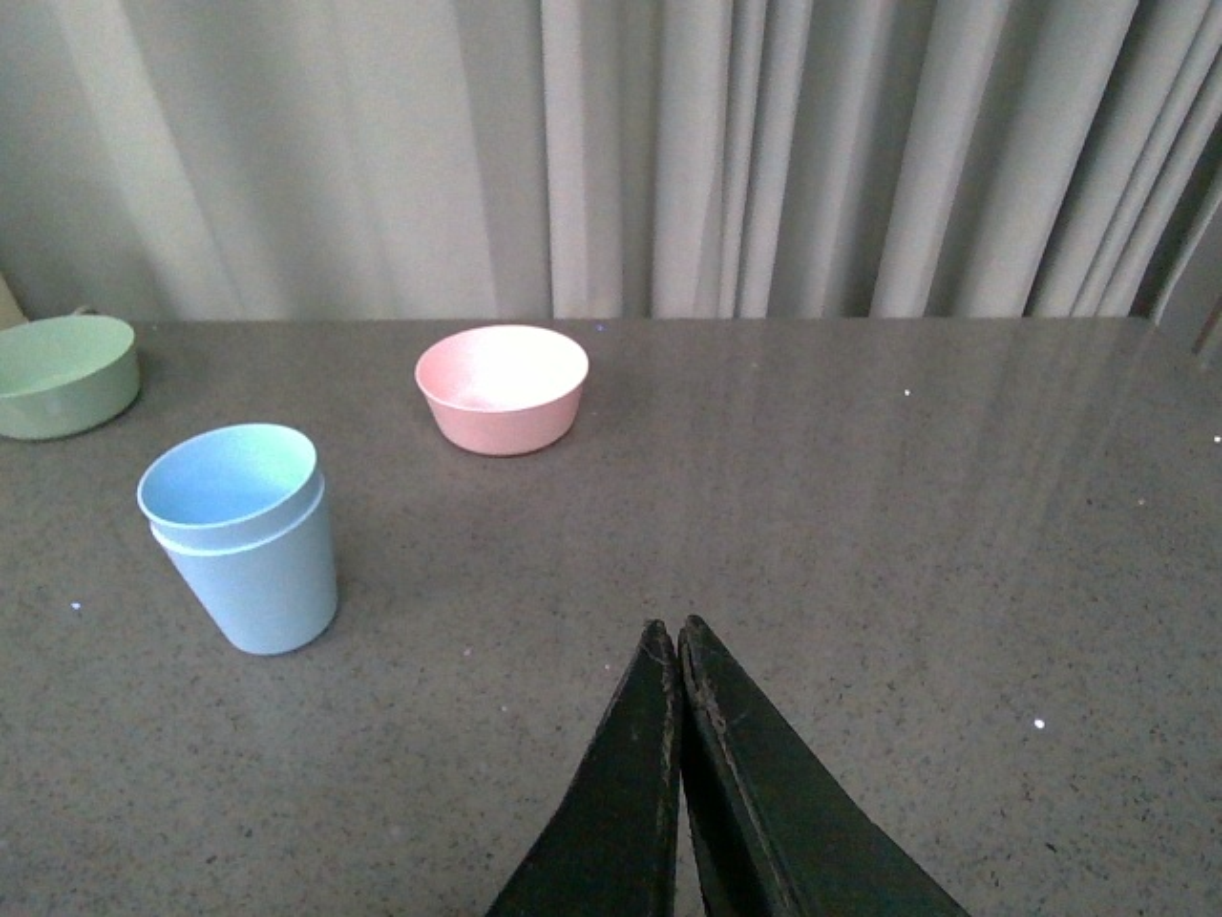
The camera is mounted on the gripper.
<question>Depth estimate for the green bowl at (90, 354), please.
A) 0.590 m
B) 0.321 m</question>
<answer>A)</answer>
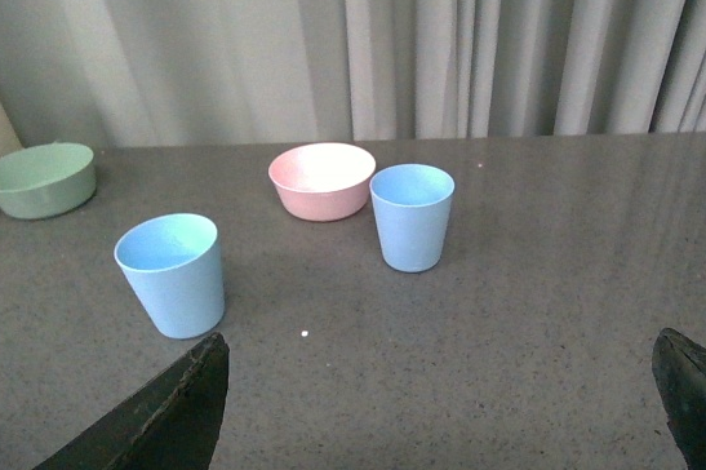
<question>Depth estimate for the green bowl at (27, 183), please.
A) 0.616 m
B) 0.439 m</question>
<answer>A)</answer>
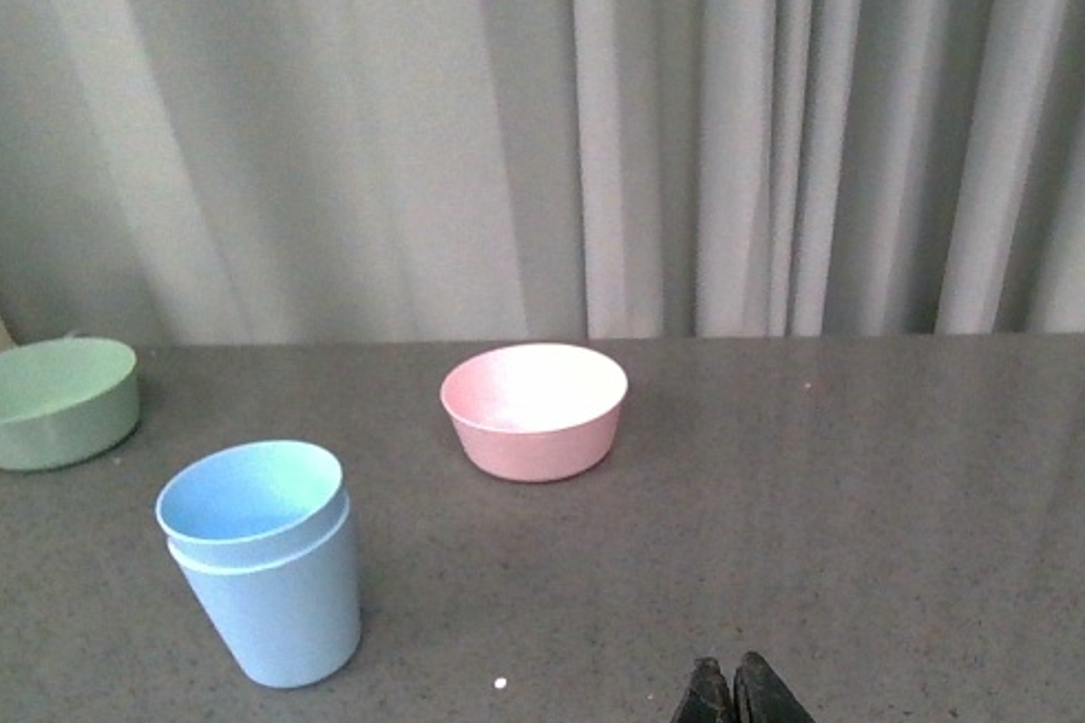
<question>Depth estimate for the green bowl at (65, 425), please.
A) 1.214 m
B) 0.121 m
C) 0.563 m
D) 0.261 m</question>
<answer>C)</answer>
